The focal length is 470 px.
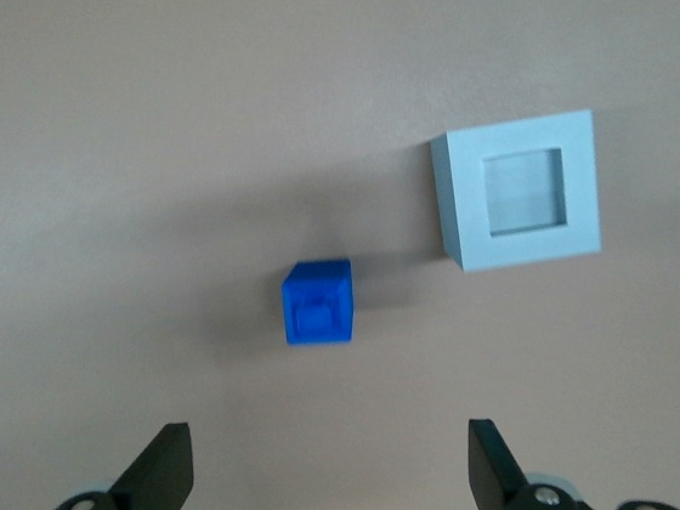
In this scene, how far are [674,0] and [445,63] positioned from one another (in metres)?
0.176

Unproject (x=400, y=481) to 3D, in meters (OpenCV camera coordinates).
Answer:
(0.054, 0.204, 0.416)

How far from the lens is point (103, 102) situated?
373mm

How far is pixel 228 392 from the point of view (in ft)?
1.348

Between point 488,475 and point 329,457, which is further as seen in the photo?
point 329,457

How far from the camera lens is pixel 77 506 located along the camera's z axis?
0.098m

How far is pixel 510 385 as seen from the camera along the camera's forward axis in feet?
1.295

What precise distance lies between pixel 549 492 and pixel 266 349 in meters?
0.330

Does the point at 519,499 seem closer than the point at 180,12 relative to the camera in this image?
Yes

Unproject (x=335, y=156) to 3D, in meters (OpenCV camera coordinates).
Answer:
(-0.003, -0.078, 0.370)

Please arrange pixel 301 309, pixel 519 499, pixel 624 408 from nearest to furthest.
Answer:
pixel 519 499 < pixel 301 309 < pixel 624 408

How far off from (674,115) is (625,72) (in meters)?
0.052

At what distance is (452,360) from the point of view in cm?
39.4

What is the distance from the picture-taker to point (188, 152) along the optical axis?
0.376 meters

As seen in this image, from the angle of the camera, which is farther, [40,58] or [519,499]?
[40,58]

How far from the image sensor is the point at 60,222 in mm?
392

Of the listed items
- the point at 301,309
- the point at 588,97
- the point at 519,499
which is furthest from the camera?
the point at 588,97

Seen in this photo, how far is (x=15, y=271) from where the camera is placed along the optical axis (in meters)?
0.401

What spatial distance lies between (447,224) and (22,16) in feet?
1.169

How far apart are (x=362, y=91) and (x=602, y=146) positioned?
19.4 centimetres

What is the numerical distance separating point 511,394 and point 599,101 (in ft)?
0.818

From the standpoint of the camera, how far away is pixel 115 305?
40.2 cm

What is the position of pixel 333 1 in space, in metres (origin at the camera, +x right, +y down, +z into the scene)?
(-0.005, -0.189, 0.349)
